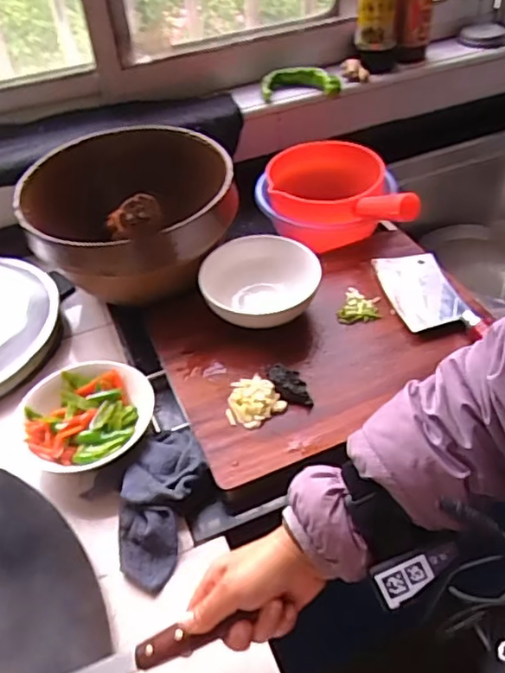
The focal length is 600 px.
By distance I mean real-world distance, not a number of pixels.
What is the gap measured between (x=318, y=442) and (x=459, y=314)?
0.813ft

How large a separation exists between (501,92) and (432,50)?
0.568ft

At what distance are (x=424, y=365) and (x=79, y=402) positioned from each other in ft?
1.300

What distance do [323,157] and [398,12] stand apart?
0.883 ft

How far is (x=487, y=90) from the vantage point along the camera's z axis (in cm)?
109.7

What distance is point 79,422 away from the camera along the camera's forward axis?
0.656 m

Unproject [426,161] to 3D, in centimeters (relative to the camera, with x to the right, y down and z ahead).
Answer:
(30.7, -30.9, 105.4)

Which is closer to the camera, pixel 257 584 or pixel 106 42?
pixel 257 584

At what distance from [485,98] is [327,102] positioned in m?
0.340

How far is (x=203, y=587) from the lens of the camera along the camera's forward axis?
463 mm

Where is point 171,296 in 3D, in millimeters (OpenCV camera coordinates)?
(-109, -53, 801)

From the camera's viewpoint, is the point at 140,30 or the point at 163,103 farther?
the point at 163,103

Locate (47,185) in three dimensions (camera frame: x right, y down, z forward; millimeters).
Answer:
(-283, -209, 824)

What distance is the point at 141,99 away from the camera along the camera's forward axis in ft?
3.204

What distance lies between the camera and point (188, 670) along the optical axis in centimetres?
49.7

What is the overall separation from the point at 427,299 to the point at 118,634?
51.2 centimetres

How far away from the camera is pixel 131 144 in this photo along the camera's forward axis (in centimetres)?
86.8

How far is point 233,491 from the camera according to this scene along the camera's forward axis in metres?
0.596

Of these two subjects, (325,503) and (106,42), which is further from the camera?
(106,42)

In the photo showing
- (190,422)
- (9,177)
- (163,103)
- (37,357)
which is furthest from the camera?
(163,103)

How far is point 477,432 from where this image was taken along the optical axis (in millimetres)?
389

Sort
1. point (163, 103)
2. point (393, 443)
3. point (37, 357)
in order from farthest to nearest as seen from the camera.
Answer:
point (163, 103)
point (37, 357)
point (393, 443)

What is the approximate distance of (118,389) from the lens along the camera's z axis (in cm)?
68.3
